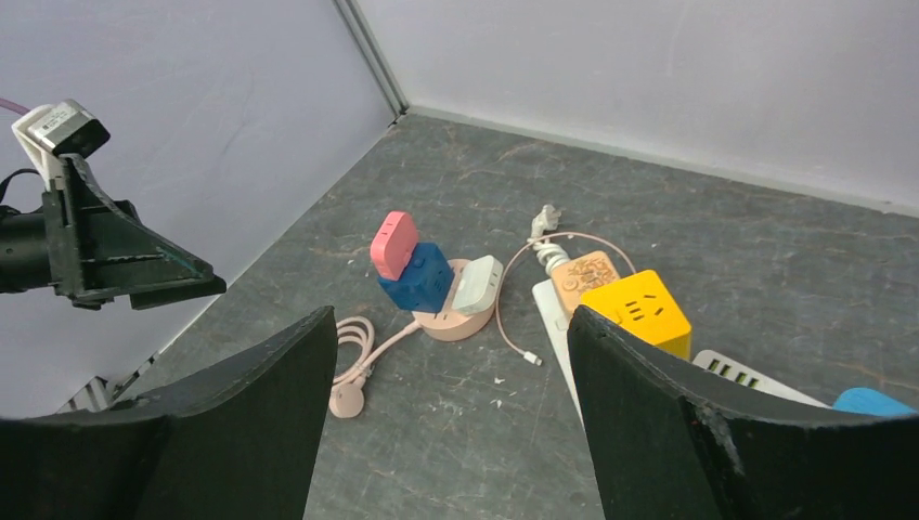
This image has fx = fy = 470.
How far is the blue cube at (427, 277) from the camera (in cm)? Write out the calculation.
Physical span ~ 7.8 cm
Edge pixels: (396, 305), (447, 261)
Span in the image = sqrt((447 - 396)**2 + (305 - 261)**2) = 67 px
Depth = focal length * physical span / span in the image = 470 * 7.8 / 67 = 54.7 cm
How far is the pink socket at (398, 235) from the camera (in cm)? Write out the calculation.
Physical span ~ 7.1 cm
Edge pixels: (379, 274), (409, 215)
Span in the image = sqrt((409 - 379)**2 + (274 - 215)**2) = 66 px
Depth = focal length * physical span / span in the image = 470 * 7.1 / 66 = 50.6 cm
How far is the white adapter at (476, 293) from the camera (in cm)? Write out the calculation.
Physical span ~ 7.1 cm
Edge pixels: (469, 315), (489, 254)
Span in the image = sqrt((489 - 469)**2 + (315 - 254)**2) = 64 px
Depth = focal length * physical span / span in the image = 470 * 7.1 / 64 = 52.1 cm
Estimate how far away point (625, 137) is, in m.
0.64
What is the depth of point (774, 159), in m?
0.53
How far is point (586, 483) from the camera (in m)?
0.41
